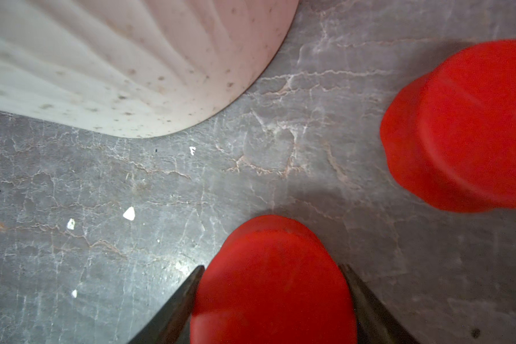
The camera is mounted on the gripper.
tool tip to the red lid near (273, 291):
2.5 cm
